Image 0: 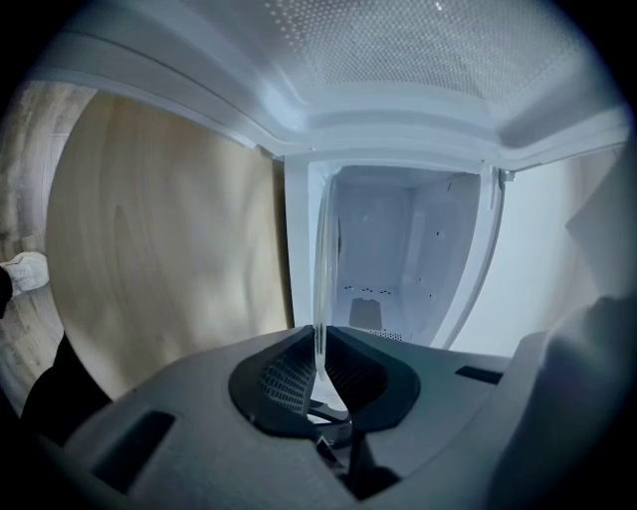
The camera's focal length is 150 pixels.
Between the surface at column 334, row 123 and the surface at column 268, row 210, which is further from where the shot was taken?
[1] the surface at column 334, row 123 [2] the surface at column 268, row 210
[2] the surface at column 268, row 210
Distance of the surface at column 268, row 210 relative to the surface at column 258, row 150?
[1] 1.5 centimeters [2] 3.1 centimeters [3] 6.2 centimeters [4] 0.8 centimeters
[3] 6.2 centimeters
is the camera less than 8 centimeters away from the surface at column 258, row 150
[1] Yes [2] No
[2] No
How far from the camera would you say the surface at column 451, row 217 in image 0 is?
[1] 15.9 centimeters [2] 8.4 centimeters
[1] 15.9 centimeters
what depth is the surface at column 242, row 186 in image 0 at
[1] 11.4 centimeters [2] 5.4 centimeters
[1] 11.4 centimeters
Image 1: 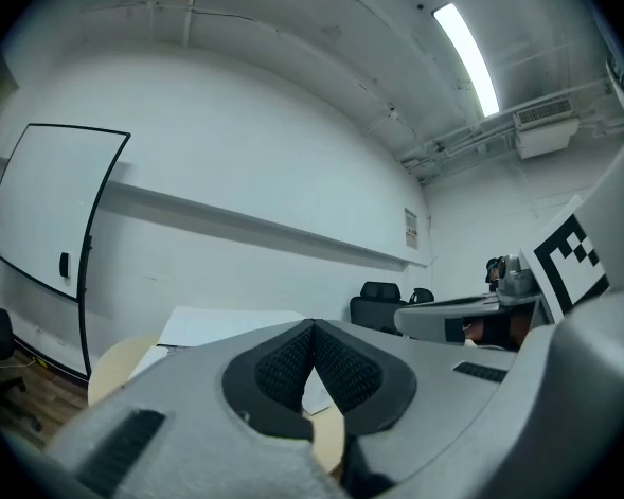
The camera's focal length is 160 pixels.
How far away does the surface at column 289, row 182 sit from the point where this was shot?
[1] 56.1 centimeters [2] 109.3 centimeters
[2] 109.3 centimeters
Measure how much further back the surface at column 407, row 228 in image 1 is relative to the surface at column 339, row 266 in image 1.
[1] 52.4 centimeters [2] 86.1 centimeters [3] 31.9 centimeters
[1] 52.4 centimeters
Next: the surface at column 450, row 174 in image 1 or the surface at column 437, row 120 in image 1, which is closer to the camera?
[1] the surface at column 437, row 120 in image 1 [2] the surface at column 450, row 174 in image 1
[1] the surface at column 437, row 120 in image 1
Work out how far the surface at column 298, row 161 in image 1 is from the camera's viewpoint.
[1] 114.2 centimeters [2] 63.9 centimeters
[1] 114.2 centimeters
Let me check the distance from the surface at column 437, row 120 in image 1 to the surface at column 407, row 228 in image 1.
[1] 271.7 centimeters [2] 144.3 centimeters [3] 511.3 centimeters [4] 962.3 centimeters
[2] 144.3 centimeters
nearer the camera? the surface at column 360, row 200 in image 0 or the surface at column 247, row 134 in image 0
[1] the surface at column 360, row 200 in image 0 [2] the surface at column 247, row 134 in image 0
[2] the surface at column 247, row 134 in image 0
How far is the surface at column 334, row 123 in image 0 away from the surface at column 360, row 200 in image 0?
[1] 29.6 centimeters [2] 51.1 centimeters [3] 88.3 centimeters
[1] 29.6 centimeters
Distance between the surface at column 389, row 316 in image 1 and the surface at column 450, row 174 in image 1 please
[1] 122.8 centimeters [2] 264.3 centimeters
[2] 264.3 centimeters
